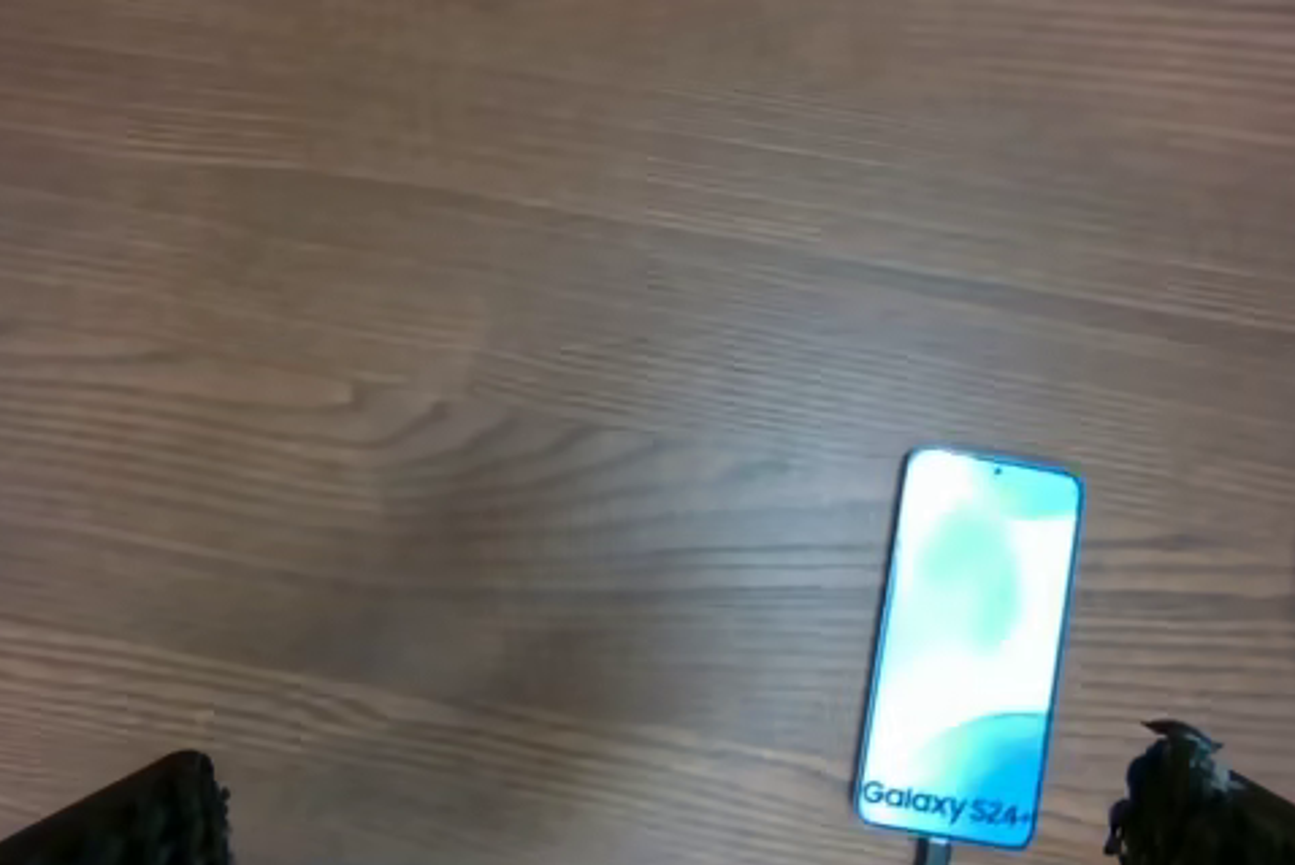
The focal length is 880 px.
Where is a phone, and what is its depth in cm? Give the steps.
Position in the image: (987, 519)
Edge pixels: (940, 835), (998, 460)
Apparent span = √((998 − 940)² + (835 − 460)²) = 379 px
Physical span ≈ 15.6 cm
Distance = focal length × physical span ÷ apparent span = 880 × 15.6 ÷ 379 = 36.2 cm
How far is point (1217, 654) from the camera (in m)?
0.374
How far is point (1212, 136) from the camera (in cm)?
38.8
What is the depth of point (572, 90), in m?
0.382
